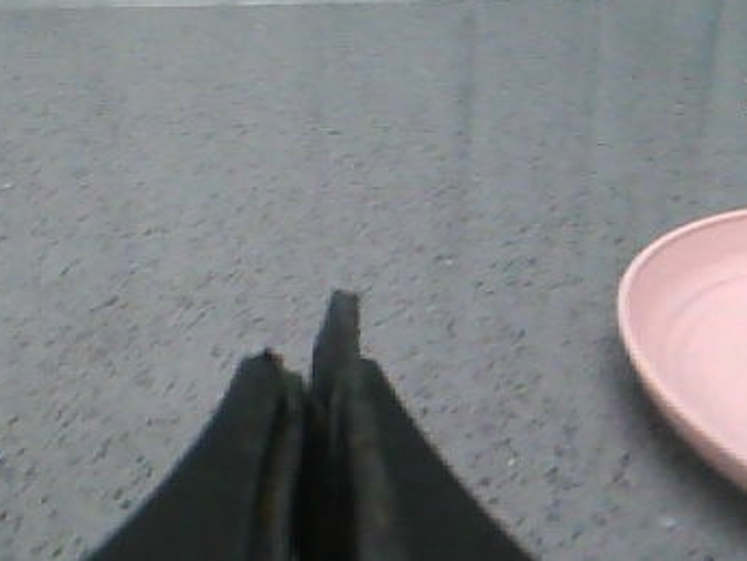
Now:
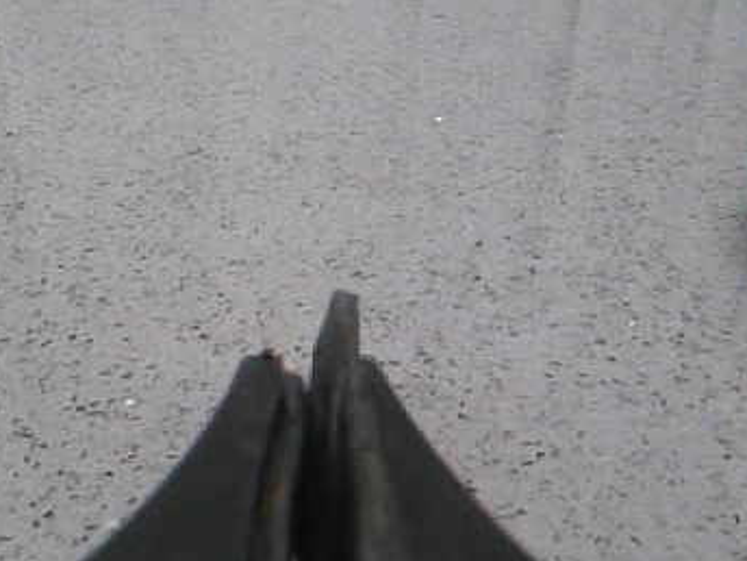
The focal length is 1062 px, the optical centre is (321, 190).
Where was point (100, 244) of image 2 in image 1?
[26, 412]
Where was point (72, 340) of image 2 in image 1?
[4, 518]
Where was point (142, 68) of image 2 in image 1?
[57, 208]
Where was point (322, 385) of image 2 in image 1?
on the gripper
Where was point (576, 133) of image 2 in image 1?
[463, 257]
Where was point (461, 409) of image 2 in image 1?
out of view
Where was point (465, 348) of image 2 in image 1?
hidden
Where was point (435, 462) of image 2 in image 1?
on the gripper
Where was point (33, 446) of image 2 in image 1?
out of view
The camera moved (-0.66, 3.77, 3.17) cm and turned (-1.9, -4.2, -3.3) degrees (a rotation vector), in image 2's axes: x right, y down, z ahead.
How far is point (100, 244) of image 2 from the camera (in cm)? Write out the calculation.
Same point in image 1: (26, 412)
Lens distortion: small
With the camera's turn undone = (26, 412) rotated by (1.9, 4.2, 3.3) degrees = (99, 357)
Disparity in y = 357 - 244 = 113 px
Pixels from centre = 357 - 190 = 167 px
Depth = (focal length · move down - pixels from centre · move ahead) / disparity = (1062 · 3.77 - 167 · 3.17) / 113 = (4003.74 - 529.39) / 113 = 3474.35 / 113 = 30.7 cm
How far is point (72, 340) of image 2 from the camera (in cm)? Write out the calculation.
Same point in image 1: (4, 518)
Lens distortion: small
With the camera's turn undone = (4, 518) rotated by (1.9, 4.2, 3.3) degrees = (73, 458)
Disparity in y = 458 - 340 = 118 px
Pixels from centre = 458 - 190 = 268 px
Depth = (focal length · move down - pixels from centre · move ahead) / disparity = (1062 · 3.77 - 268 · 3.17) / 118 = (4003.74 - 849.56) / 118 = 3154.18 / 118 = 26.7 cm
